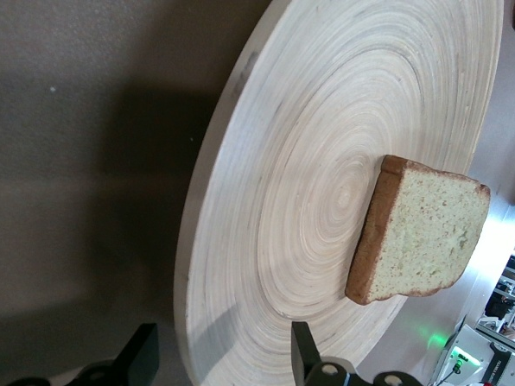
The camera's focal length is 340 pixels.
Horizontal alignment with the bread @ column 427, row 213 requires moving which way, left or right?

The bread @ column 427, row 213? right.

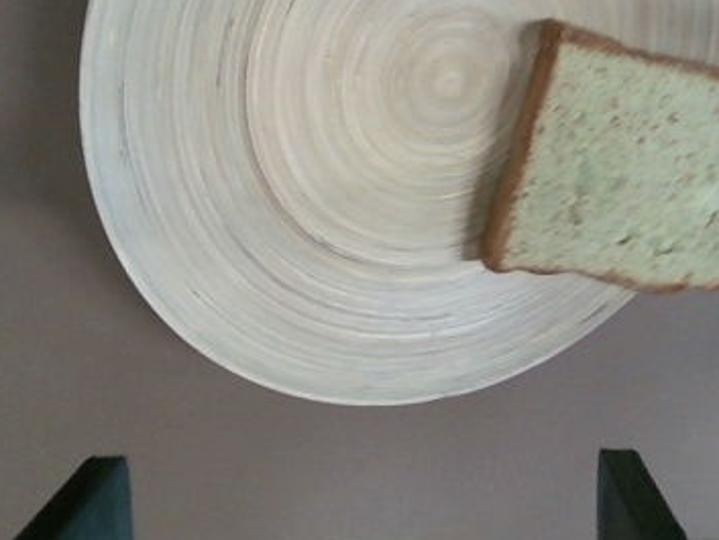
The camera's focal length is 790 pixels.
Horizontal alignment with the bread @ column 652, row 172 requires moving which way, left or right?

The bread @ column 652, row 172? right.

